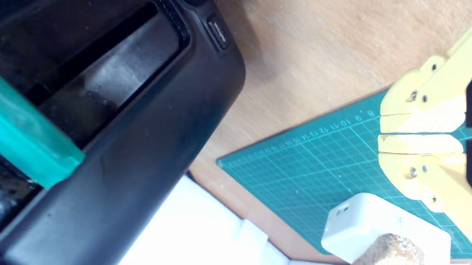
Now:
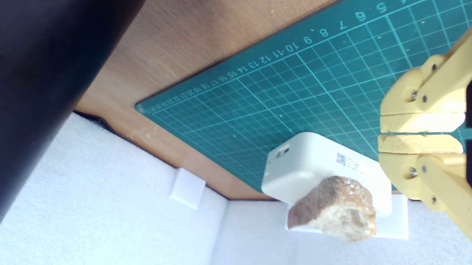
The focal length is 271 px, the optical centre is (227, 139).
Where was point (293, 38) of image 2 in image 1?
[346, 116]
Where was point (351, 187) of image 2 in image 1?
[404, 244]
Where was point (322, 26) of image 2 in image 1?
[369, 108]
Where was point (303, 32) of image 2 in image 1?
[354, 112]
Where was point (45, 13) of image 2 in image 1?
[193, 108]
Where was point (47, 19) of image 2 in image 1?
[194, 111]
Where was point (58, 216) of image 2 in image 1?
[145, 247]
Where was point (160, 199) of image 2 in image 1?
[226, 246]
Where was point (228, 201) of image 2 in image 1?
[289, 260]
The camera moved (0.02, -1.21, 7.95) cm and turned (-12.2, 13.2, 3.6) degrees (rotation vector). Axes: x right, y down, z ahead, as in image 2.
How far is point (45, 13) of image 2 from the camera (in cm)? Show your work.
Match in image 1: (193, 108)
Lens distortion: small
Corrected for the turn = (193, 108) rotated by (12.2, -13.2, -3.6) degrees = (119, 48)
Parallax in x = 119 - 45 = 74 px
Pixels from centre = 119 - 227 = -108 px
Depth = (focal length * move right - pixels from centre * move ahead) / parallax = (271 * 0.02 - (-108) * 7.95) / 74 = (5.42 - (-858.6)) / 74 = 864.02 / 74 = 11.7 cm
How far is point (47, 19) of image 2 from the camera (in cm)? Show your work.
Match in image 1: (194, 111)
Lens distortion: small
Corrected for the turn = (194, 111) rotated by (12.2, -13.2, -3.6) degrees = (120, 51)
Parallax in x = 120 - 47 = 73 px
Pixels from centre = 120 - 227 = -107 px
Depth = (focal length * move right - pixels from centre * move ahead) / parallax = (271 * 0.02 - (-107) * 7.95) / 73 = (5.42 - (-850.65)) / 73 = 856.07 / 73 = 11.7 cm
